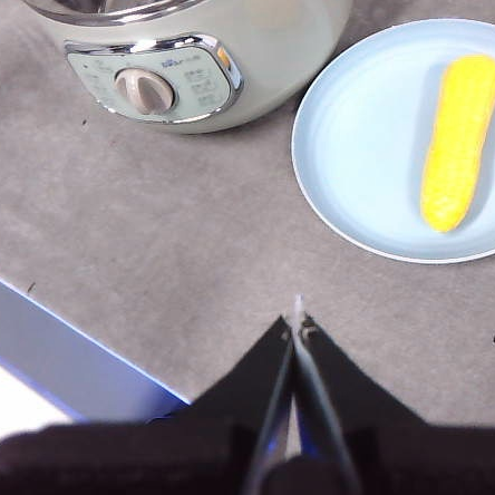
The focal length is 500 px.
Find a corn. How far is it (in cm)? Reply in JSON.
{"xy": [462, 141], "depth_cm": 33.3}
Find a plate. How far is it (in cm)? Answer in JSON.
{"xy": [355, 152], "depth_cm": 38.3}
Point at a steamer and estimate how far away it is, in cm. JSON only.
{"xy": [264, 42], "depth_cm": 34.2}
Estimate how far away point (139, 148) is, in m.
0.44
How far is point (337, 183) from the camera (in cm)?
37.5
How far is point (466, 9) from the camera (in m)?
0.42
